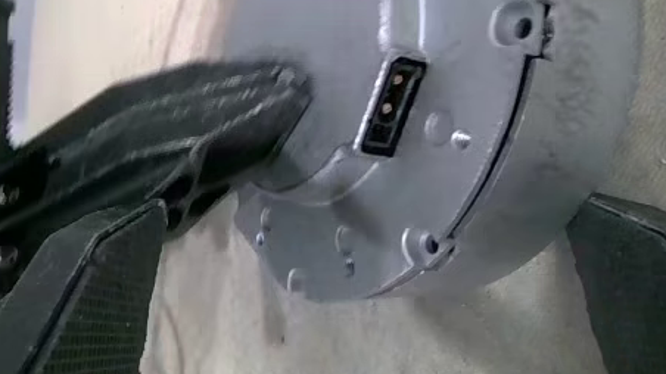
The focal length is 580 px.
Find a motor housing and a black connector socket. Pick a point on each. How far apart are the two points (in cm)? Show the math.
Motor housing: pixel (570, 114), depth: about 8.3 cm
Black connector socket: pixel (389, 103), depth: about 9.4 cm
Offset in the image plane: about 2.5 cm
Depth offset = 9.4 - 8.3 = 1.1 cm
Straight-line distance = sqrt(offset in the image plane^2 + depth offset^2) = sqrt(2.5^2 + 1.1^2) = 2.7 cm
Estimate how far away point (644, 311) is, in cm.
7.5
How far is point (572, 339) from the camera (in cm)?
9.7
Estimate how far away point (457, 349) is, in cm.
11.7
